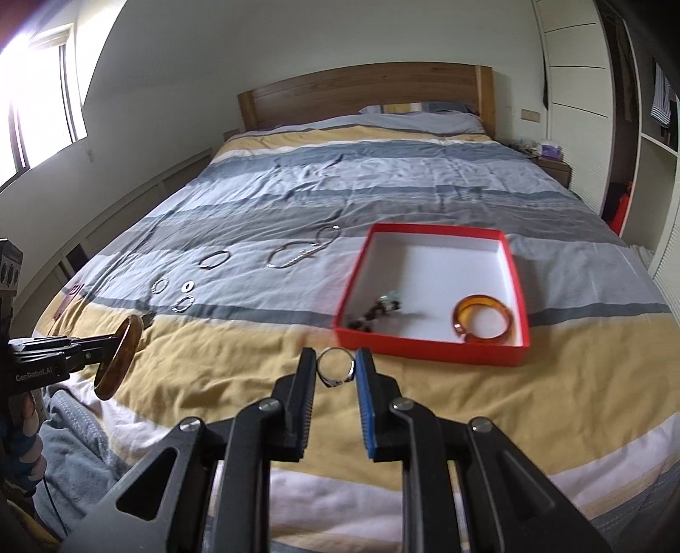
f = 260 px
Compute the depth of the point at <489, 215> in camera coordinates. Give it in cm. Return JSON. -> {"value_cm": 45.3}
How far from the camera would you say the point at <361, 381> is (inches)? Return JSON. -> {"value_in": 3.7}
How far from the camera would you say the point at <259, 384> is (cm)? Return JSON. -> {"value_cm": 25.6}
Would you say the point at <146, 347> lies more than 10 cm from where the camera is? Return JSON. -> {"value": true}
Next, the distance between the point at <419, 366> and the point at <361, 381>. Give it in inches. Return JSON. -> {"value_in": 7.1}
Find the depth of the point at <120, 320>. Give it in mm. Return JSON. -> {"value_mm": 378}
